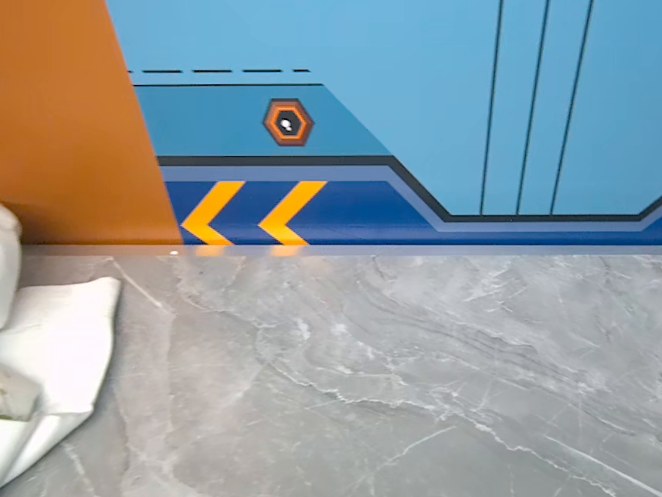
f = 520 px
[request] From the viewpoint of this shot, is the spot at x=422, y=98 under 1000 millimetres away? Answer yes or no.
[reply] Yes
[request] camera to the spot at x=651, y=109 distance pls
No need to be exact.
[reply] 446 millimetres
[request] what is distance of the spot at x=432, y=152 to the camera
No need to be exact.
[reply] 501 millimetres
